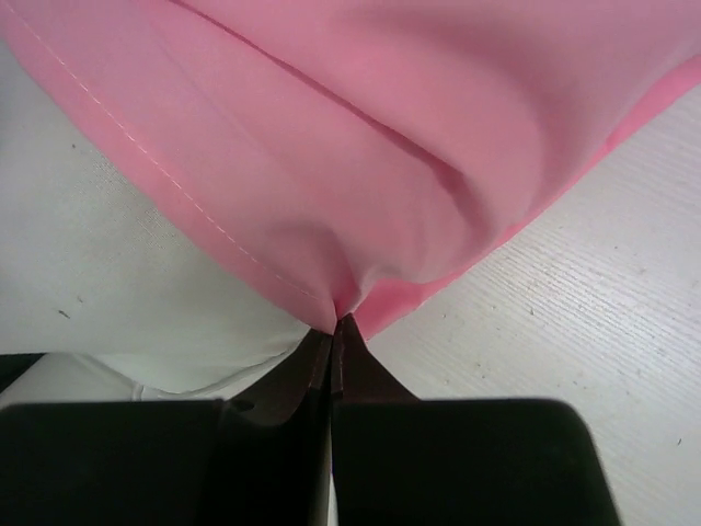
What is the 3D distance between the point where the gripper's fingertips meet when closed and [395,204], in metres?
0.07

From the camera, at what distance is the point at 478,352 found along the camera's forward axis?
0.816 ft

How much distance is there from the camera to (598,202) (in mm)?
241

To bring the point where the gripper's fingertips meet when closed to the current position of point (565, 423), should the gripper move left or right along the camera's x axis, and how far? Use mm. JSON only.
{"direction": "right", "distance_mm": 22}

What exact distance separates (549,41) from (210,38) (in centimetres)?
14.5

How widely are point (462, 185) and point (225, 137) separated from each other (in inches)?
4.32

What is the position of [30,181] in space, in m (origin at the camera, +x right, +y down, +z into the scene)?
(-0.151, -0.039, 0.201)

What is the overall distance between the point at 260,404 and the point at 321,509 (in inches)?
0.76

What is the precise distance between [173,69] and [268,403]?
0.17 m

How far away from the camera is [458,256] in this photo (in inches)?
8.57

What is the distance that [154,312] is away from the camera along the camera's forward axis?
8.96 inches

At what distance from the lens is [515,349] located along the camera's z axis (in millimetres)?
245

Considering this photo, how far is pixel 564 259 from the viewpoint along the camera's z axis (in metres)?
0.24

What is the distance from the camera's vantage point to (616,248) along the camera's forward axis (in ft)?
0.78

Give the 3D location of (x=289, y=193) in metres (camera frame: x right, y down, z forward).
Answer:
(-0.028, -0.032, 0.193)

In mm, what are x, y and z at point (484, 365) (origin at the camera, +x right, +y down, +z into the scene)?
(76, 58, 247)

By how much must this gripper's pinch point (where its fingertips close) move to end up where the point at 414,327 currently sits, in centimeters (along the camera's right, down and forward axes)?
(4.2, 1.8, 10.9)

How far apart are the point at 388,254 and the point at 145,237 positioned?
0.395ft

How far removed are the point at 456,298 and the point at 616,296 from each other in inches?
3.39

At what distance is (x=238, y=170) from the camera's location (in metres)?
0.20

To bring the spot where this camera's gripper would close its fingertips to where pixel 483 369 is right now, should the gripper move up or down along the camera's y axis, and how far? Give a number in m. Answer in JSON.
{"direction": "down", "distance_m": 0.041}

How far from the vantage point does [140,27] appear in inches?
7.24
